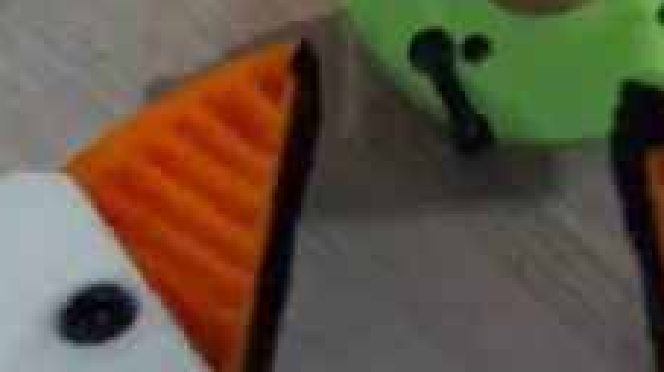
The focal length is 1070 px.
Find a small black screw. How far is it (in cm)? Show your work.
Pixel: (449, 86)
Edges: (422, 31), (482, 151)
Apparent size = √((482 - 422)² + (151 - 31)²) = 134 px
True size ≈ 2.8 cm
Depth = focal length · true size / apparent size = 1070 · 2.8 / 134 = 22.4 cm
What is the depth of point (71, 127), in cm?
22.6
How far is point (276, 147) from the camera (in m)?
0.162
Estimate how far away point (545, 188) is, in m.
0.236
